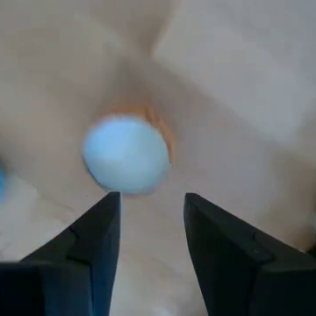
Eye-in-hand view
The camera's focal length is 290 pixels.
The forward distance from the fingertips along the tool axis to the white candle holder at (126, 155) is 0.077 metres.
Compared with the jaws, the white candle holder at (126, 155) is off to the left.
